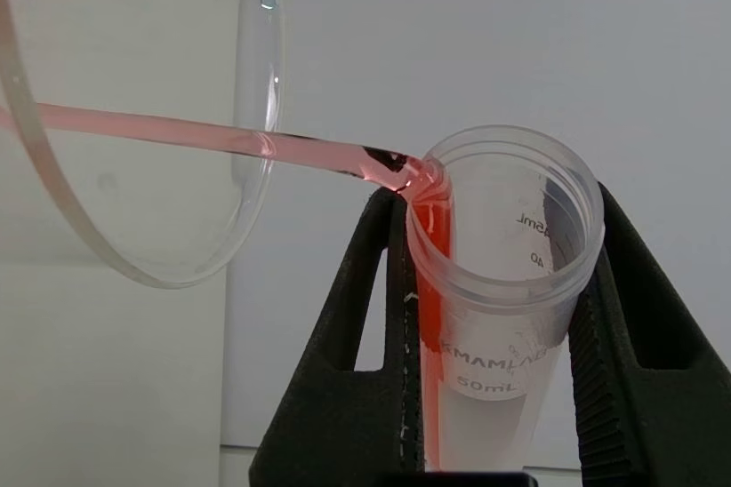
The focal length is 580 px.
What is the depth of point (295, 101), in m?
0.358
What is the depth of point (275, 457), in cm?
7.0
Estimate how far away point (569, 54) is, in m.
0.345
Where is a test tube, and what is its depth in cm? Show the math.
Position in the image: (481, 335)
Endpoints: (419, 298), (576, 298)
Apparent size = 576 − 419 = 157 px
True size ≈ 2.7 cm
Distance from the camera = focal length × true size ÷ apparent size = 580 × 2.7 ÷ 157 = 10.0 cm
